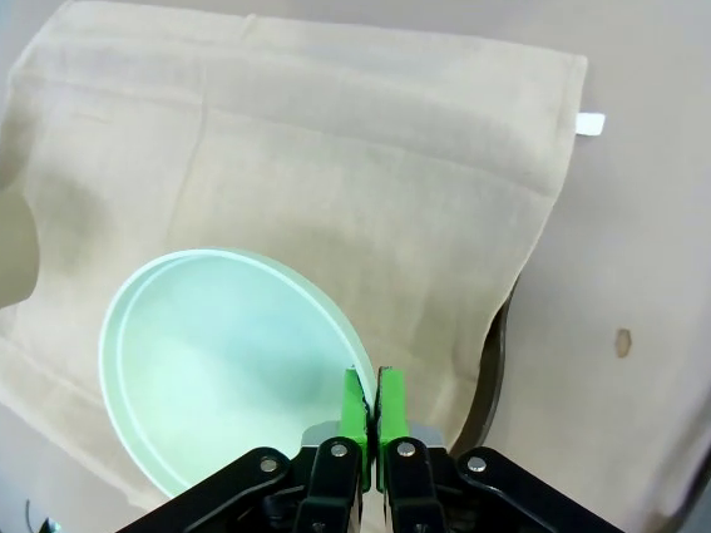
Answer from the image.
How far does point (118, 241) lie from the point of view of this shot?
The estimated depth of point (118, 241) from the camera is 280 mm.
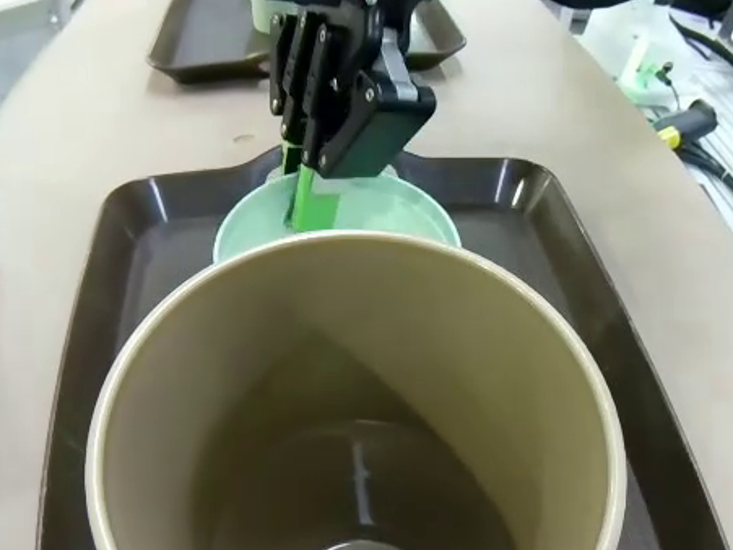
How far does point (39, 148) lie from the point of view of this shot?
The estimated depth of point (39, 148) from the camera is 431 mm.
